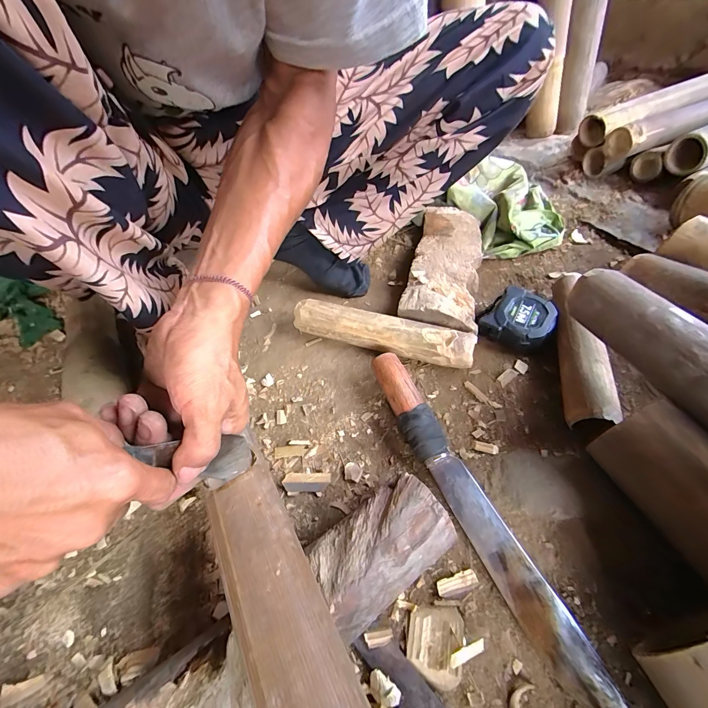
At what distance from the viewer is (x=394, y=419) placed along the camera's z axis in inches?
15.93

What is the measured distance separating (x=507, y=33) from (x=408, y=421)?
393 mm

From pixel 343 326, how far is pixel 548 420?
272mm

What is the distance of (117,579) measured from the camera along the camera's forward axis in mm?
318

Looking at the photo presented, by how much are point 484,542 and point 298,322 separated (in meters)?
0.338

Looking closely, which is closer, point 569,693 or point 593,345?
point 569,693

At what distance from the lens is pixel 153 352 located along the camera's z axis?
237mm

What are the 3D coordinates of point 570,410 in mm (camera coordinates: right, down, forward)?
(228, 59, 356)

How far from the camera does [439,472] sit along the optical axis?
34.6 centimetres

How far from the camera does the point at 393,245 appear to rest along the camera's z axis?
2.150ft

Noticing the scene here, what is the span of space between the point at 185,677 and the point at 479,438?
322mm

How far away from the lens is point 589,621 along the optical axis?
0.904 ft

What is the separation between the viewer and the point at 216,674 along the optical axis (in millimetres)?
225

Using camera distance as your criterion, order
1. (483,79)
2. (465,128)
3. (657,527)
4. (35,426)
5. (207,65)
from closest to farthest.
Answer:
1. (35,426)
2. (207,65)
3. (657,527)
4. (483,79)
5. (465,128)

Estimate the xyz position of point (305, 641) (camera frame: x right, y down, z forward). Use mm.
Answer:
(-28, 166, 196)

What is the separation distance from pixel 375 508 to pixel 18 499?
0.234 m

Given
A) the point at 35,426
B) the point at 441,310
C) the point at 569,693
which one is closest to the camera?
the point at 35,426

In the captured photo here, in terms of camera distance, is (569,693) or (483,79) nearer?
(569,693)

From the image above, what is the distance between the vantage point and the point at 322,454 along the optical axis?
1.263 ft

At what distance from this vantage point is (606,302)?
31.2 centimetres

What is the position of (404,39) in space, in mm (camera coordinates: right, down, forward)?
(35, -218, 235)

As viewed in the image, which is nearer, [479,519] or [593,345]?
[479,519]

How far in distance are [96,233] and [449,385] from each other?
1.228 ft
